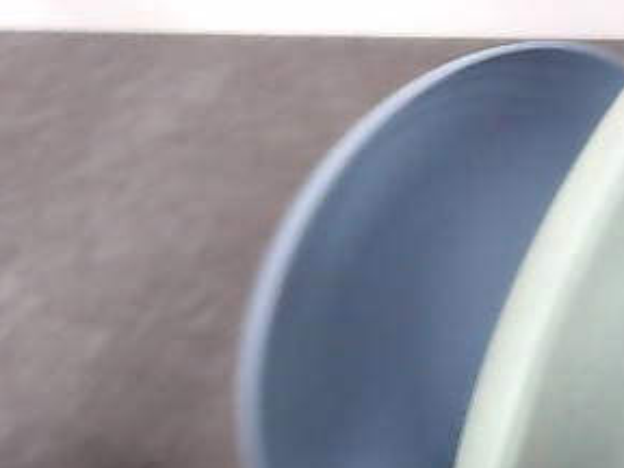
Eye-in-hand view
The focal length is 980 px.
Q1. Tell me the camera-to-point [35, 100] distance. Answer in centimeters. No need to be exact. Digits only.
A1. 69

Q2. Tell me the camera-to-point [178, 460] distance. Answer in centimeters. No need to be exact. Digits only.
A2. 47

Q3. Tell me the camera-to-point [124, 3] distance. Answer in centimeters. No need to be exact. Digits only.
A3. 68

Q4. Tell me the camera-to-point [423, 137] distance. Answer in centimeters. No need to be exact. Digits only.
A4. 29

